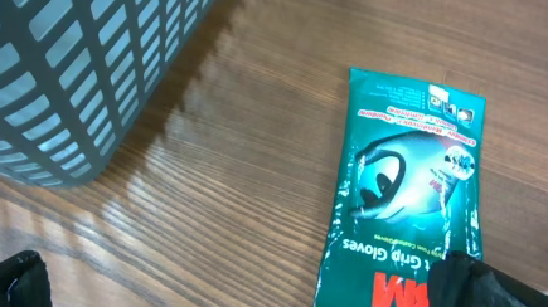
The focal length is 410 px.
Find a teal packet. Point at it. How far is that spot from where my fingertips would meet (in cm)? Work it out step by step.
Where the fingertips would meet: pixel (241, 272), depth ≈ 9.5 cm
Teal packet: pixel (405, 214), depth ≈ 35.5 cm
Forward = object depth - fingertip depth = 35.5 - 9.5 = 26.0 cm
Right of the fingertips ≈ 14.0 cm
Down from the fingertips ≈ 4.2 cm
Distance = √(forward² + right² + down²) = √(26.0² + 14.0² + 4.2²) = 29.8 cm
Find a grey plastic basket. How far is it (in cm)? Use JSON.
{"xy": [15, 34], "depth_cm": 16.5}
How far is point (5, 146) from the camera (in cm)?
22.7
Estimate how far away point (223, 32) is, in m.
0.454
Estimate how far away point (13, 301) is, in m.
0.082
